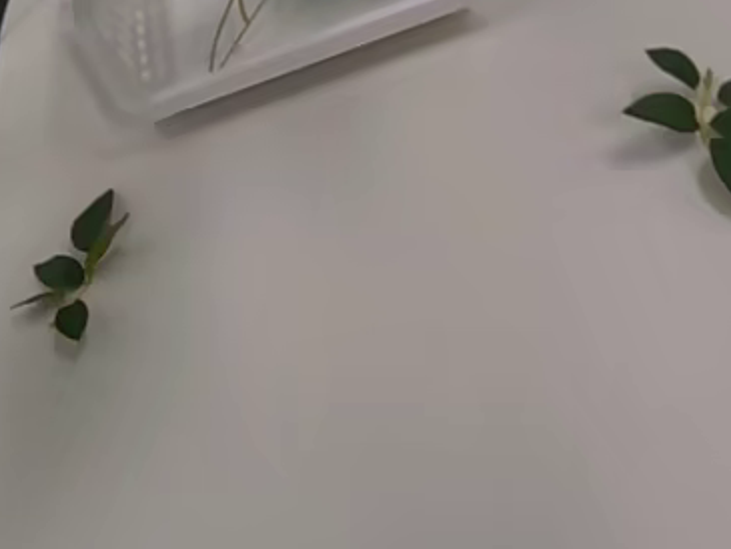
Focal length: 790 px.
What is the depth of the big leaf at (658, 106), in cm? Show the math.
Actual span ≈ 4.3 cm
Edge pixels: (637, 100), (696, 119)
Span in pixels = √((696 − 637)² + (119 − 100)²) = 62 px
Distance from the camera = focal length × actual span / span in pixels = 790 × 4.3 / 62 = 54.8 cm
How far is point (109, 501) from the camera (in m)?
0.526
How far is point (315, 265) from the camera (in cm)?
58.6
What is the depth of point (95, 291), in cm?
64.2
